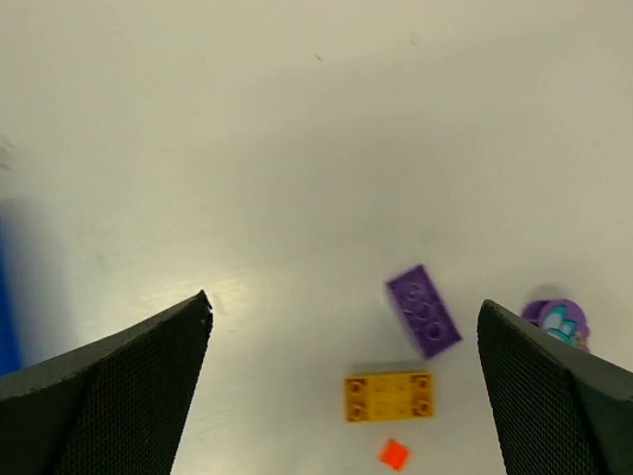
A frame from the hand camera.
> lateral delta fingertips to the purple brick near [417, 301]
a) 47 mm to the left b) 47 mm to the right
b)
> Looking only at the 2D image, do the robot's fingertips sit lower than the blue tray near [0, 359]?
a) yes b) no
b)
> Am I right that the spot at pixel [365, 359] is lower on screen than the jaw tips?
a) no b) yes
b)
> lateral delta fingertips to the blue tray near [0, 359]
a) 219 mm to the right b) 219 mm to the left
b)
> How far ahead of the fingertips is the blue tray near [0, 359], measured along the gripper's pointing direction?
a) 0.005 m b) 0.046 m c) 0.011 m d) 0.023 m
b)
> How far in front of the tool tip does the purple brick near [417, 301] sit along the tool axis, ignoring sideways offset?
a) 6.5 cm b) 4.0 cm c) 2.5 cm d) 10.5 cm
d)
